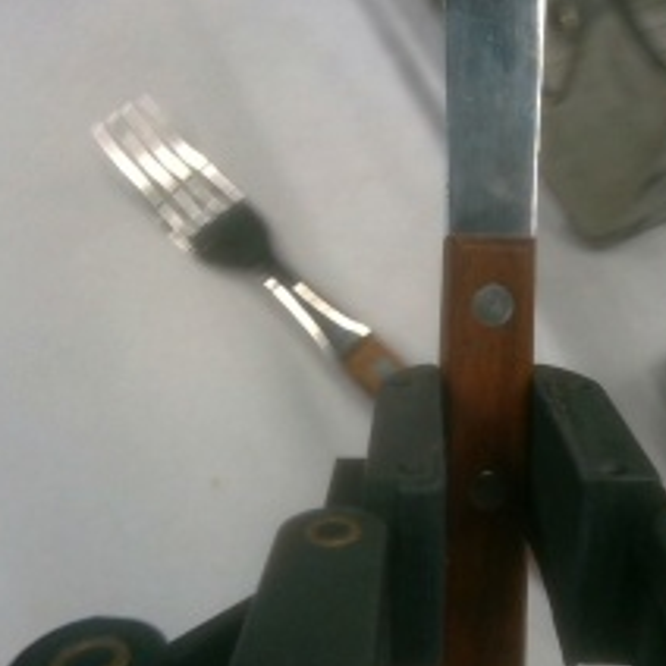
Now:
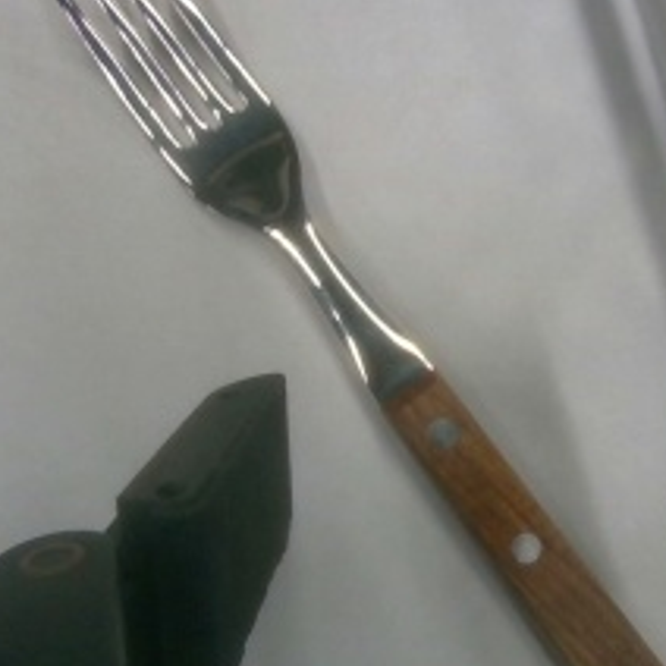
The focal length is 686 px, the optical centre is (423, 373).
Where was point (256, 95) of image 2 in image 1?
[237, 196]
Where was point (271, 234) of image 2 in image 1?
[255, 274]
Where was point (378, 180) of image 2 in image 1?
[321, 236]
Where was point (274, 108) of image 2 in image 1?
[249, 203]
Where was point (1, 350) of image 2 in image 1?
[74, 370]
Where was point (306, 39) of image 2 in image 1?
[265, 163]
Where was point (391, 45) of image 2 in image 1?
[319, 160]
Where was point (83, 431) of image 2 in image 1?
[133, 417]
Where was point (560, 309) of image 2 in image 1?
hidden
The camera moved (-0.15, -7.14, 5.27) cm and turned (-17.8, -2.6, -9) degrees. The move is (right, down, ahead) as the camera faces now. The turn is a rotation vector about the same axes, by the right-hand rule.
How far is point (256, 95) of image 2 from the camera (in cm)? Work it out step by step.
Same point in image 1: (237, 196)
Lens distortion: small
With the camera's turn undone = (237, 196) rotated by (17.8, 2.6, 9) degrees = (297, -86)
Shift in y = -86 - 95 = -181 px
Pixels from centre = -86 - 373 = -459 px
Depth = (focal length * move down - pixels from centre * move ahead) / shift = (686 * (-7.14) - (-459) * 5.27) / (-181) = (-4898.04 - (-2418.93)) / (-181) = -2479.11 / (-181) = 13.7 cm
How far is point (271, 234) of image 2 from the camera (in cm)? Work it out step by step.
Same point in image 1: (255, 274)
Lens distortion: small
With the camera's turn undone = (255, 274) rotated by (17.8, 2.6, 9) degrees = (309, 15)
Shift in y = 15 - 234 = -219 px
Pixels from centre = 15 - 373 = -358 px
Depth = (focal length * move down - pixels from centre * move ahead) / shift = (686 * (-7.14) - (-358) * 5.27) / (-219) = (-4898.04 - (-1886.66)) / (-219) = -3011.38 / (-219) = 13.8 cm
